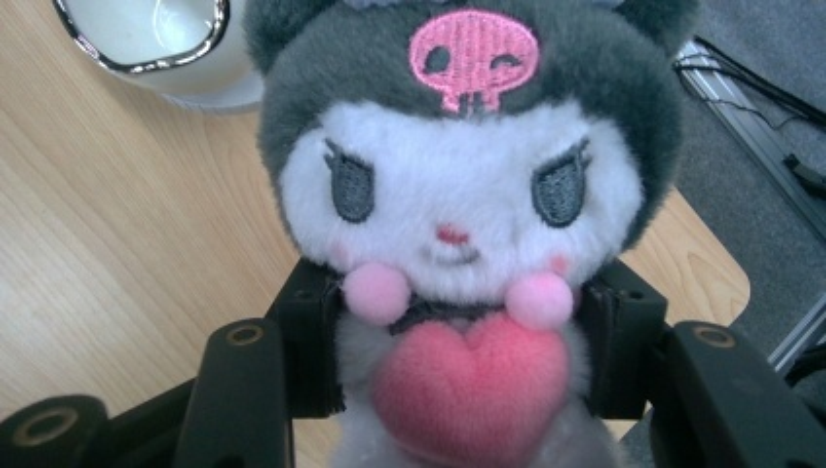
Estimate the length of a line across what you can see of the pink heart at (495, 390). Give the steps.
True size ≈ 3.2 cm
Endpoints: (375, 390), (563, 390)
Size in the image = 563 − 375 = 188 px
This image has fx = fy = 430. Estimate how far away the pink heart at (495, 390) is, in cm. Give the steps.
Depth = focal length × true size / size in the image = 430 × 3.2 / 188 = 7.3 cm
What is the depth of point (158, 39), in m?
0.30
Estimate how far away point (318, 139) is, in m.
0.07
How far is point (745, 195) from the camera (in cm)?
104.2
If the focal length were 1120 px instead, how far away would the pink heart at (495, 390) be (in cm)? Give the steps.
Depth = focal length × true size / size in the image = 1120 × 3.2 / 188 = 19.1 cm
